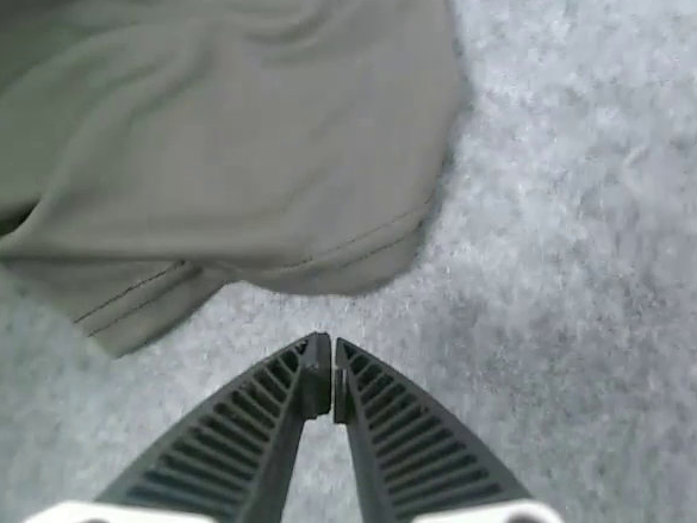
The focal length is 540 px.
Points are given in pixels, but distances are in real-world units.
Query: From the spot at x=691, y=398, how far is the spot at x=18, y=373?
Result: 0.24 metres
Query: How far apart are the spot at x=548, y=78 and the spot at x=362, y=276 in real space, point to point?
Result: 0.11 metres
Query: Compute the depth of the spot at x=398, y=409 in camera coordinates.
Result: 0.11 metres
Query: depth of the spot at x=103, y=456
Result: 0.19 metres
